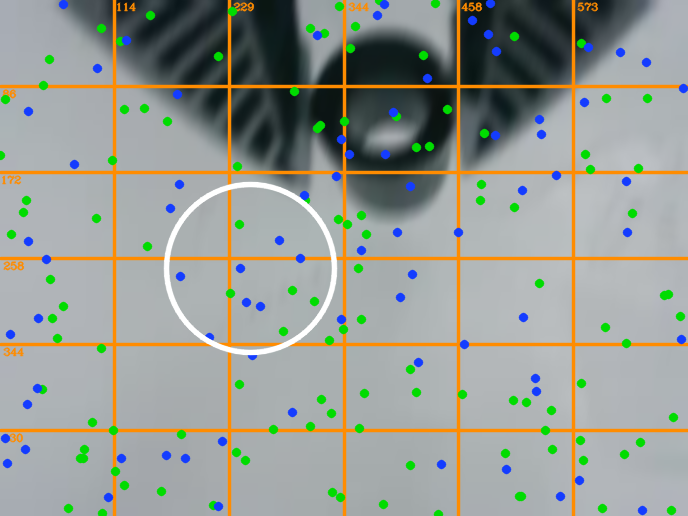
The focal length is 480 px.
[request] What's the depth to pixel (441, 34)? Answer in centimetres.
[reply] 20.1
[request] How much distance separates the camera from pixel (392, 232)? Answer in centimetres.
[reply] 19.7
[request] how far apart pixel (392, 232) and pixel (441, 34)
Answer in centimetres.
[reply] 8.4
